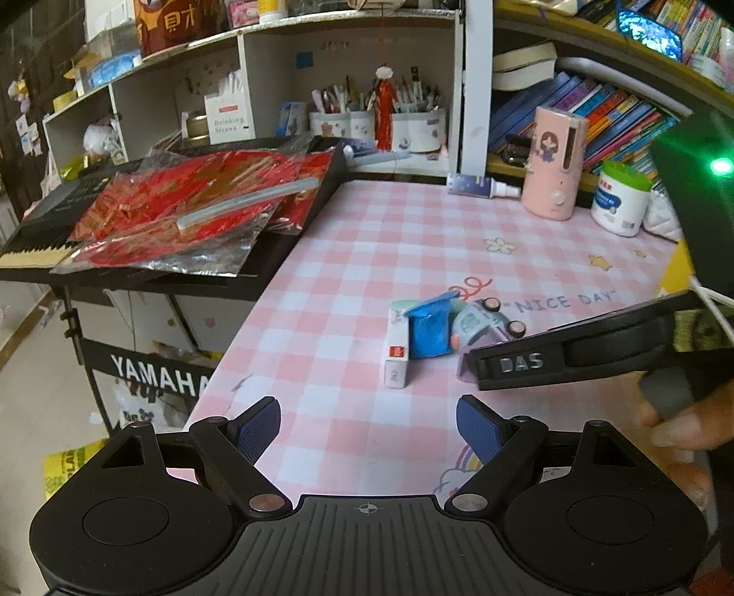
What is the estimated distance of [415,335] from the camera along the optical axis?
0.265 meters

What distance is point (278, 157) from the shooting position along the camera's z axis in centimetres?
49.5

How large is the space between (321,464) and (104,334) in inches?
68.66

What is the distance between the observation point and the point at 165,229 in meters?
0.354

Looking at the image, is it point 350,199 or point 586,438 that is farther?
point 350,199

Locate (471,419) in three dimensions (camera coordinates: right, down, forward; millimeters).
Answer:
(39, 45, 119)

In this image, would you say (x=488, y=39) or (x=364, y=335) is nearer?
(x=364, y=335)

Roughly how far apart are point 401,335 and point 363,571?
0.702 feet

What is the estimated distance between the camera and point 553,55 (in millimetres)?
429

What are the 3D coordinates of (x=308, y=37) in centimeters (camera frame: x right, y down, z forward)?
(-14.5, -65.1, 67.5)

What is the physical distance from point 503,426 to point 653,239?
1.949 feet

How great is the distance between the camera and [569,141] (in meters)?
0.388

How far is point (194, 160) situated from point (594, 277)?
647mm

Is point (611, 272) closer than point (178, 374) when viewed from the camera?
Yes

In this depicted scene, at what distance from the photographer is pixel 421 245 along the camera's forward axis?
0.413 metres

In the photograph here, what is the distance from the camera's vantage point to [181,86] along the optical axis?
2.565 ft

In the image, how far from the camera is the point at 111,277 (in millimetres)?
362

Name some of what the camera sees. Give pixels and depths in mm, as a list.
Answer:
- white jar [621, 200]: 411 mm
- pink dispenser [554, 169]: 426 mm
- spray bottle [480, 186]: 512 mm
- black Yamaha keyboard [264, 263]: 376 mm
